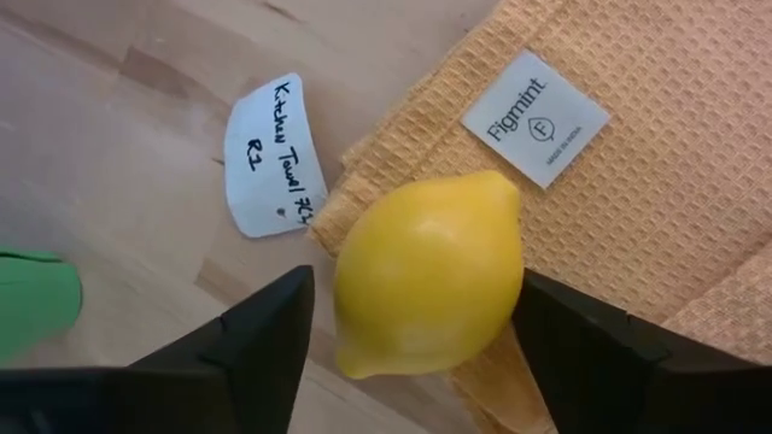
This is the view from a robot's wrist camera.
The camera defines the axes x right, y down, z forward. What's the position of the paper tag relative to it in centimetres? (-3.5, -1.8, 12.4)
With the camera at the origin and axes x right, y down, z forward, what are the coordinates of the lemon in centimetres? (1.0, 1.2, 8.4)
